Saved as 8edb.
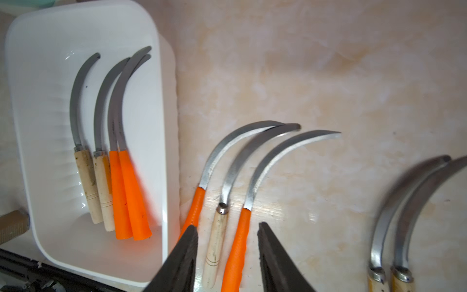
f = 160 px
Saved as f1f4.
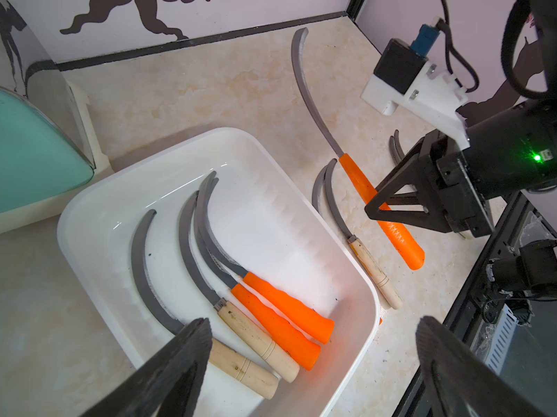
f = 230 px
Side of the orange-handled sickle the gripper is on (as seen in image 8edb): right
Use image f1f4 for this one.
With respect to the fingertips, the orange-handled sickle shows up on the right side of the frame.
